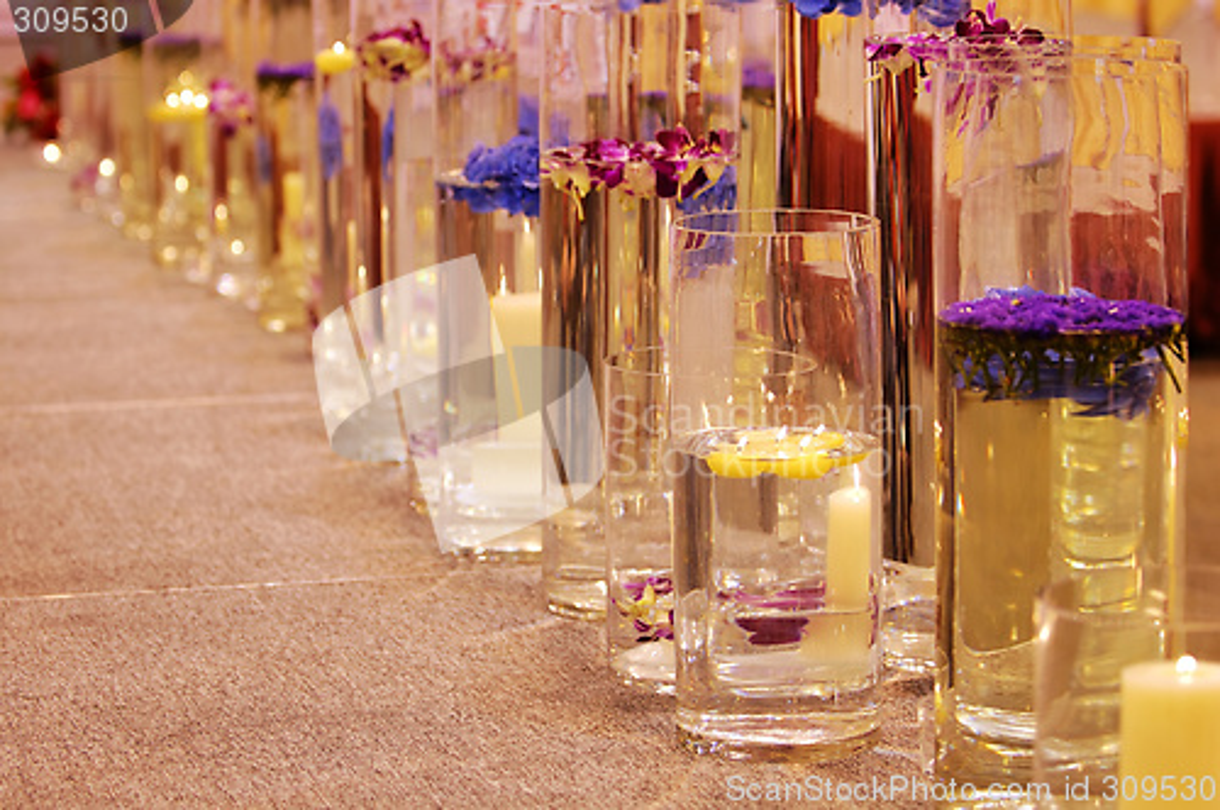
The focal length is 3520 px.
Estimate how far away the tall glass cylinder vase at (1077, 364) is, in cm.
155.7
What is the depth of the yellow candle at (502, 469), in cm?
208.6
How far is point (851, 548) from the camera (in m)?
1.655
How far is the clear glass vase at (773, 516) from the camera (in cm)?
165.6
